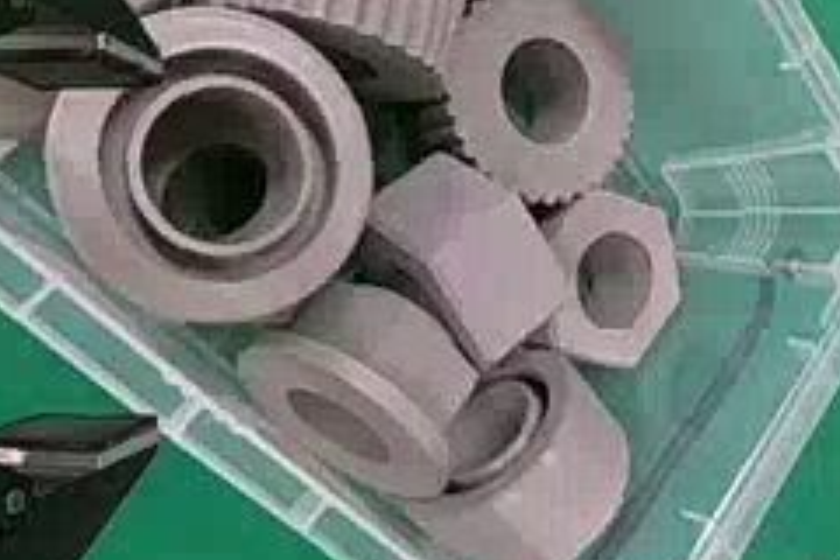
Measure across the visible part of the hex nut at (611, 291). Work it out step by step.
Physical span ≈ 8.6 cm
Edge pixels: (609, 365), (614, 194)
Span in pixels = √((614 − 609)² + (365 − 194)²) = 171 px
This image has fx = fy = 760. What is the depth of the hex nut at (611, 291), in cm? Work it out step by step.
Depth = focal length × physical span ÷ span in pixels = 760 × 8.6 ÷ 171 = 38.2 cm
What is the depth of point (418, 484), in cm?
31.3
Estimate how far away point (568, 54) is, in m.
0.365
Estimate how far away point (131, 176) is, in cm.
22.2
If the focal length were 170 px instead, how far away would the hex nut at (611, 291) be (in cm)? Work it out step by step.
Depth = focal length × physical span ÷ span in pixels = 170 × 8.6 ÷ 171 = 8.5 cm
